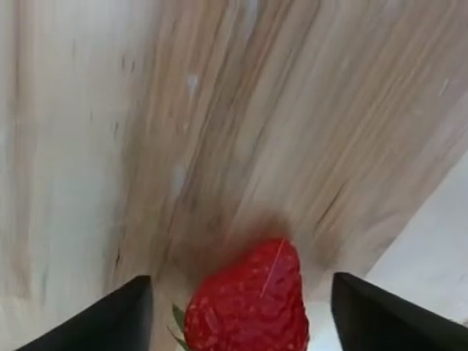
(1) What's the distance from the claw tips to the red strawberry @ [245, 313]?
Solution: 0.017 m
